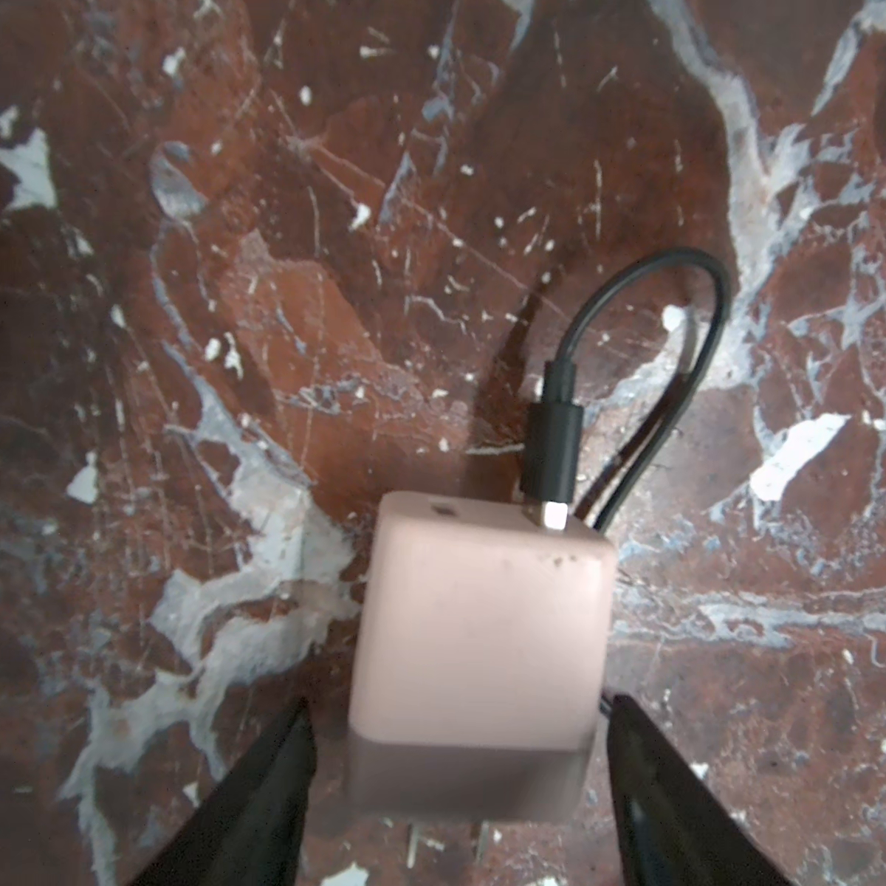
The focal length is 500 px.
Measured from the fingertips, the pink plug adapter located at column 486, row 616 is 1.2 in away.
